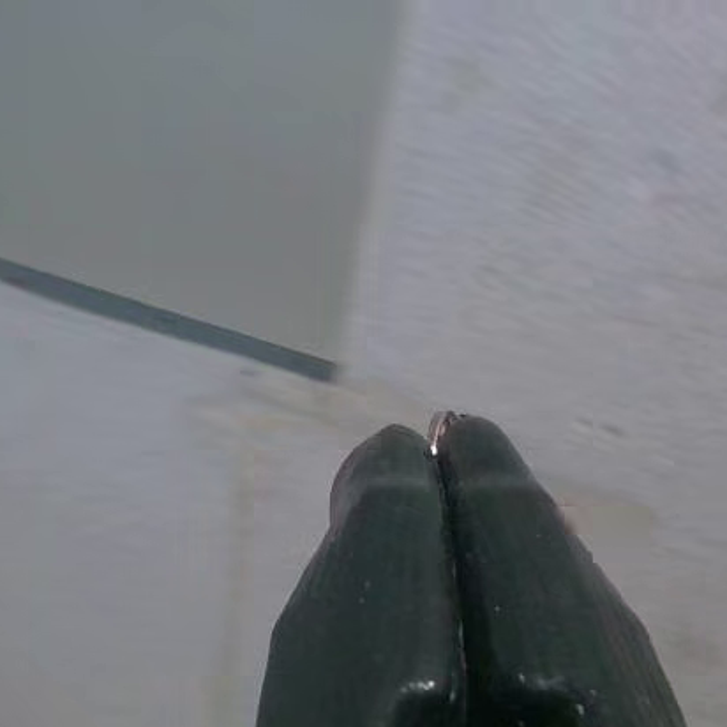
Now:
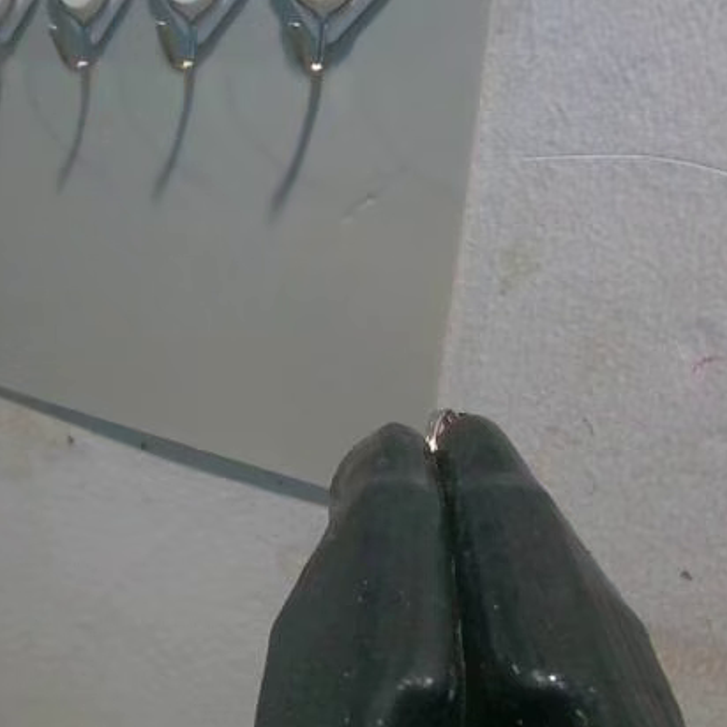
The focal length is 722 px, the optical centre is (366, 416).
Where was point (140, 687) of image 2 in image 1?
[15, 552]
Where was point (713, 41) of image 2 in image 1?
out of view
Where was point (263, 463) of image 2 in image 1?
[161, 302]
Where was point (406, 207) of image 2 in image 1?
out of view
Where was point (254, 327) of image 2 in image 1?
[153, 139]
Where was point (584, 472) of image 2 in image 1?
[519, 318]
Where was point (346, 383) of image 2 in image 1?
[261, 211]
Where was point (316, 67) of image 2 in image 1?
out of view
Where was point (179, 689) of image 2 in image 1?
[60, 553]
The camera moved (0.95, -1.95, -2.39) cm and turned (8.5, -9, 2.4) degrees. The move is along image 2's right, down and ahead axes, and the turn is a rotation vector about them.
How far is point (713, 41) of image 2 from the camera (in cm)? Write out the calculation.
In image 1: out of view, so can't triangulate
Estimated depth: about 20.4 cm
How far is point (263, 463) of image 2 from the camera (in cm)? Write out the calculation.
In image 1: (161, 302)
Lens distortion: small
Without the rotation = (161, 302) rotated by (-8.5, 9, -2.4) degrees = (279, 418)
Disparity in y = 418 - 463 = -45 px
Pixels from centre = 418 - 416 = 2 px
Depth = (focal length * move down - pixels from centre * move ahead) / disparity = (722 * (-1.95) - 2 * (-2.39)) / (-45) = (-1407.9 - (-4.78)) / (-45) = -1403.12 / (-45) = 31.2 cm
